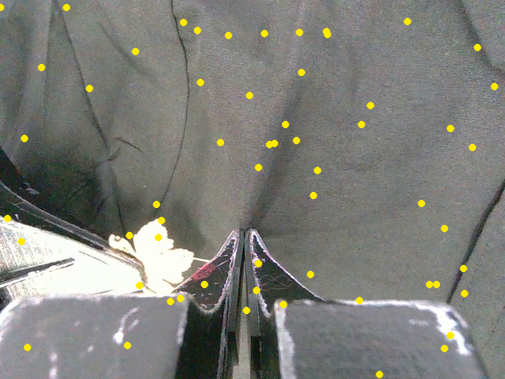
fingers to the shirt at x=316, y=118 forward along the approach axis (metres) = 0.05
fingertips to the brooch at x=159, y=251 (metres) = 0.05
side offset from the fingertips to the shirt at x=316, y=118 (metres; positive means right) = 0.04
